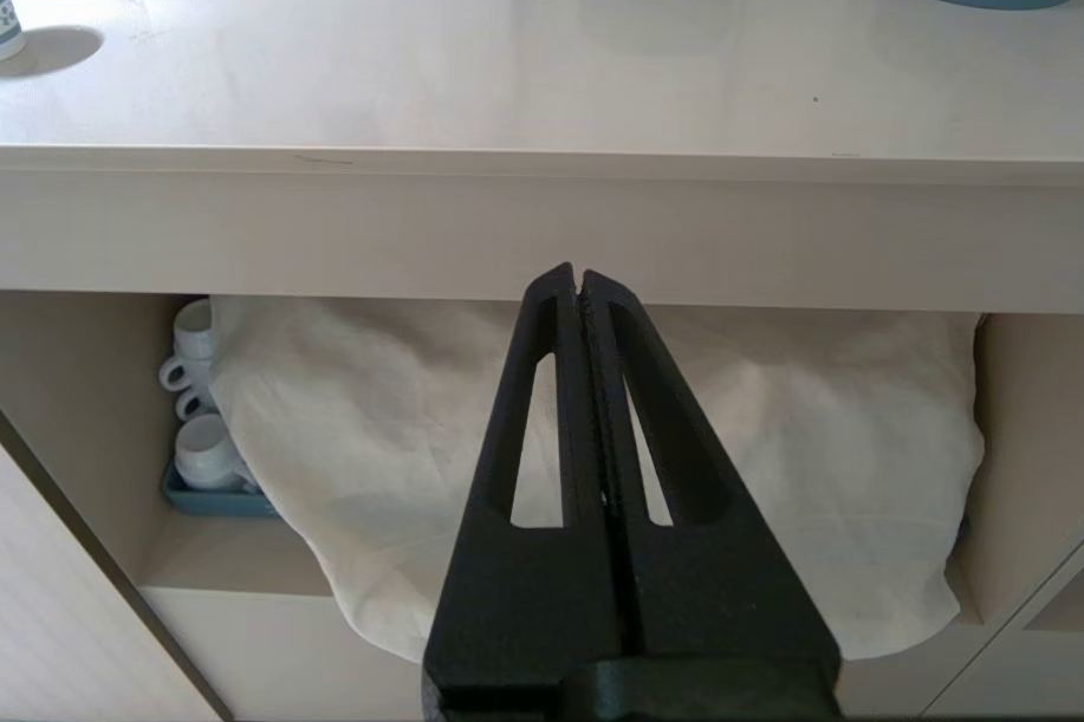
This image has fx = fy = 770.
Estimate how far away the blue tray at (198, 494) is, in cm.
78.4
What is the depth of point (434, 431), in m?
0.698
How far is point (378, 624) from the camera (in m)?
0.723
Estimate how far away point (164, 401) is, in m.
0.784
